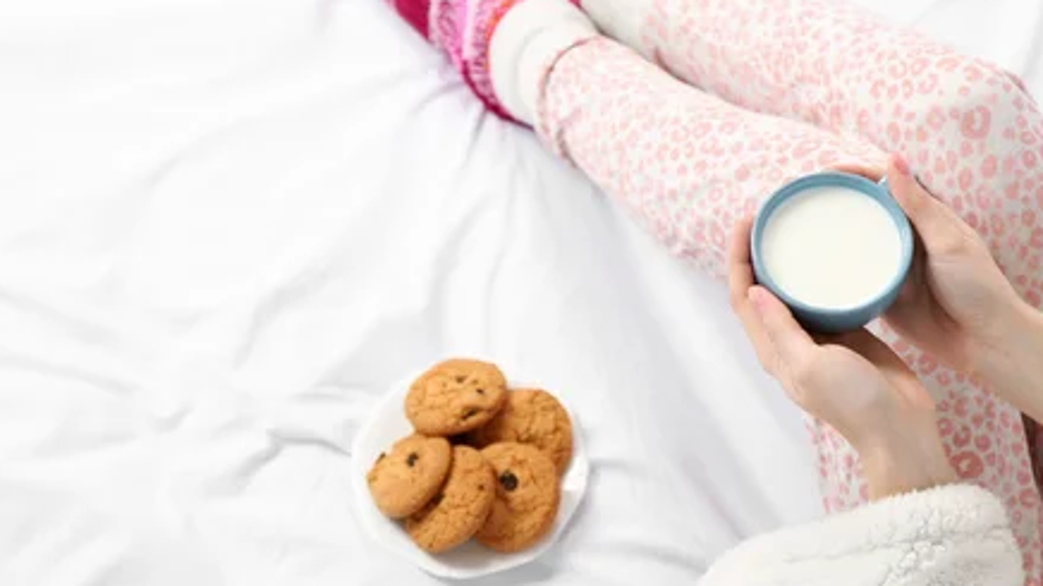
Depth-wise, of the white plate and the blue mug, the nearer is the blue mug.
